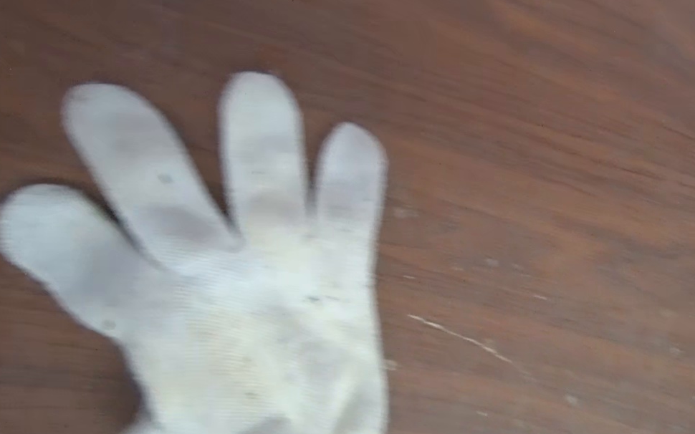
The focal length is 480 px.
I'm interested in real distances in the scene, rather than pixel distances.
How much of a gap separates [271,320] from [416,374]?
0.230 feet

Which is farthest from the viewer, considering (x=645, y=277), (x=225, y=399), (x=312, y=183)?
(x=645, y=277)

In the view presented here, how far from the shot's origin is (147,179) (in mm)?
210

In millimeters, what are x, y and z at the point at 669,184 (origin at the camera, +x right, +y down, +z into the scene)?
(185, -19, 252)

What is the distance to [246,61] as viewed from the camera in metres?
0.23

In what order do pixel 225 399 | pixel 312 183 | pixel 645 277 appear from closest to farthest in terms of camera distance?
1. pixel 225 399
2. pixel 312 183
3. pixel 645 277

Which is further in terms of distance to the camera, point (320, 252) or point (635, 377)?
point (635, 377)

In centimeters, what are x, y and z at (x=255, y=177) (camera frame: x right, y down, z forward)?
(-3.5, -1.4, 21.3)

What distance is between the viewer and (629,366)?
0.23 m

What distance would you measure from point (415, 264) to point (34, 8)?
0.563 ft

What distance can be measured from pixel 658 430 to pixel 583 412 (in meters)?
0.05

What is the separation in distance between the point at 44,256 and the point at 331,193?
107 mm

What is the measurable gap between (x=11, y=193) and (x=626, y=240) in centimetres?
27.6

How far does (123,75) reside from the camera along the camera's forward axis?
0.717 feet

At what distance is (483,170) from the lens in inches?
9.27

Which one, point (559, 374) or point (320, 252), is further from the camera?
point (559, 374)

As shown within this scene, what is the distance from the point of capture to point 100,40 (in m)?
0.22

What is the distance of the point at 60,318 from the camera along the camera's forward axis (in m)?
0.20

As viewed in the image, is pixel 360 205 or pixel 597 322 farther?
pixel 597 322

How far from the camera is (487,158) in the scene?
0.24m

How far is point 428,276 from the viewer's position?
8.84 inches

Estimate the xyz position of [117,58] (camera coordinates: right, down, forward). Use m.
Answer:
(-0.086, -0.056, 0.219)

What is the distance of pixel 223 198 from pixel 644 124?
22.4cm
